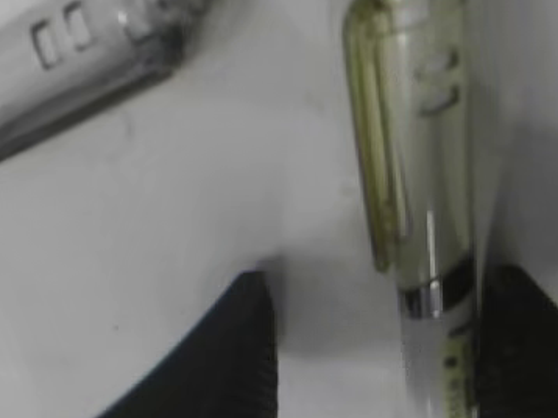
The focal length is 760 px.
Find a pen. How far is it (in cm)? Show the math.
Pixel: (111, 35)
Endpoints: (45, 2), (104, 104)
Size in pixels = sqrt((104 - 45)**2 + (104 - 2)**2) = 118 px
Actual size ~ 1.5 cm
Depth = focal length * actual size / size in pixels = 760 * 1.5 / 118 = 9.7 cm
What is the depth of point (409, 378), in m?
0.121
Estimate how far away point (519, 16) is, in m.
0.100
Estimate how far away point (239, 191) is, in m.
0.114
